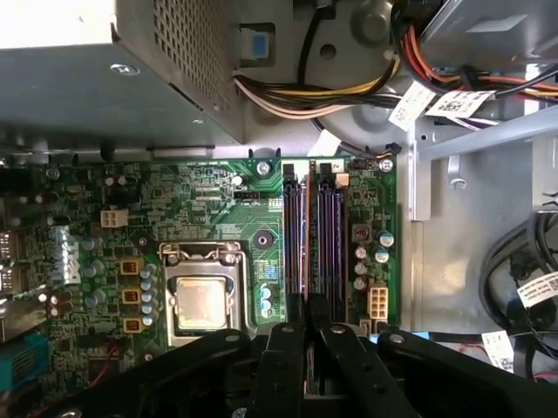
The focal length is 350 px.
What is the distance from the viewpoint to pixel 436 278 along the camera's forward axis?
22.3 cm

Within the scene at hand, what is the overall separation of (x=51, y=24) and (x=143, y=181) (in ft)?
0.502

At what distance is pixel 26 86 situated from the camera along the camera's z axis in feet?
0.294

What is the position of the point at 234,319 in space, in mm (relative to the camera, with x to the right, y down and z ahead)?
(-28, 65, 211)

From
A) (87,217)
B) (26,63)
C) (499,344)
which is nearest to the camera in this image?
(26,63)

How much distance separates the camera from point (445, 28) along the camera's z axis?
0.143 meters

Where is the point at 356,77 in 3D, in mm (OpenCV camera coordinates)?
(47, -82, 209)

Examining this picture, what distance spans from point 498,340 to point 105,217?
23.9 cm

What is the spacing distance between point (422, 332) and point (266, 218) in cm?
12.8

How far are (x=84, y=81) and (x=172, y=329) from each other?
165mm

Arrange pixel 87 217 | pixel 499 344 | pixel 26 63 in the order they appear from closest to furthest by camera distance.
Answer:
pixel 26 63 → pixel 499 344 → pixel 87 217

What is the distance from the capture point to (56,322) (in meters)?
0.221

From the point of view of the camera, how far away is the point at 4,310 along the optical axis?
0.201m

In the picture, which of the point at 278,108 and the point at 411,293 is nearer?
the point at 278,108

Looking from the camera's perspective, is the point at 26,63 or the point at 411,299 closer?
the point at 26,63

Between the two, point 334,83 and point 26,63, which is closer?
point 26,63

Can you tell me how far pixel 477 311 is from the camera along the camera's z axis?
0.223 m

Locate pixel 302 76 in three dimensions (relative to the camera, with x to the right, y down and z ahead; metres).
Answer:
(0.014, -0.083, 0.210)

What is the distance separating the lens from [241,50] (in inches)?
8.29

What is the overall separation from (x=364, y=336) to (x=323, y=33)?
0.585 feet

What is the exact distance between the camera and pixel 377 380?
83 millimetres

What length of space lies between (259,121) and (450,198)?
0.130 meters

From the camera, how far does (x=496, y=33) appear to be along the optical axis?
0.487ft
